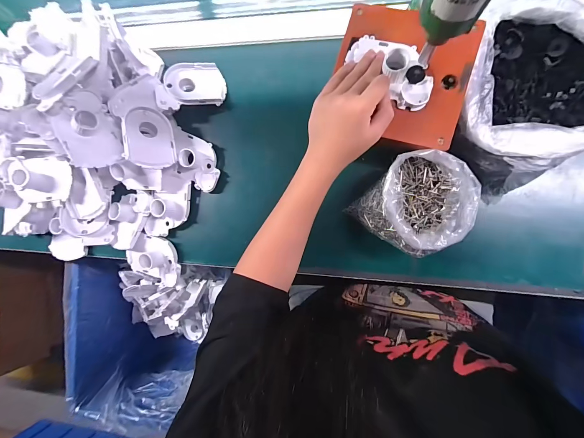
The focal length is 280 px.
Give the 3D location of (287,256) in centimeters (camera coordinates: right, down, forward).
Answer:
(-0.6, 4.8, 35.3)

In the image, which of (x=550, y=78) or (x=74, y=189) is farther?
(x=74, y=189)

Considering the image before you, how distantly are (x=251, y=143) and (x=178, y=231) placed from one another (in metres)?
0.183

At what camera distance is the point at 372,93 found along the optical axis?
11.27 inches

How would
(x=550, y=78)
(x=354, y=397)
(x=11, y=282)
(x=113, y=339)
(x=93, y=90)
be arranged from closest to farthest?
(x=354, y=397) < (x=550, y=78) < (x=93, y=90) < (x=113, y=339) < (x=11, y=282)

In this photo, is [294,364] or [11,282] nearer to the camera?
[294,364]

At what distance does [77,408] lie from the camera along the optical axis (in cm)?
61.1

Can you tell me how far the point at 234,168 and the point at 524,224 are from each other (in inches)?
15.87

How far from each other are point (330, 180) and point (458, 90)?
0.570ft

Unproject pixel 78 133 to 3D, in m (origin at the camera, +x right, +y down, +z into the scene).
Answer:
(-0.278, -0.112, 0.357)

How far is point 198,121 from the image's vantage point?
434 mm

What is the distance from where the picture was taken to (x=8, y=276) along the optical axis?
906 mm

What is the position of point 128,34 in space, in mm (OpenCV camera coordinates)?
(-261, -294, 438)

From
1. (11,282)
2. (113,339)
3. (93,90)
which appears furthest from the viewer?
(11,282)

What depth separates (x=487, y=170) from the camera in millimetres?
342

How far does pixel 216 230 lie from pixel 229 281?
0.103 m

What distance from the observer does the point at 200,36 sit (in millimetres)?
489

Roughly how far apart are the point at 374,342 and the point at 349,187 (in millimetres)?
202

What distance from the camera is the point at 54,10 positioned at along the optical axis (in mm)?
411

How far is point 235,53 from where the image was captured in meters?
0.489

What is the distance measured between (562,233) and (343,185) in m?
0.279

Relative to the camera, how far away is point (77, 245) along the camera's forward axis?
1.480ft

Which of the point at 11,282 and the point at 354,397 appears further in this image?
the point at 11,282
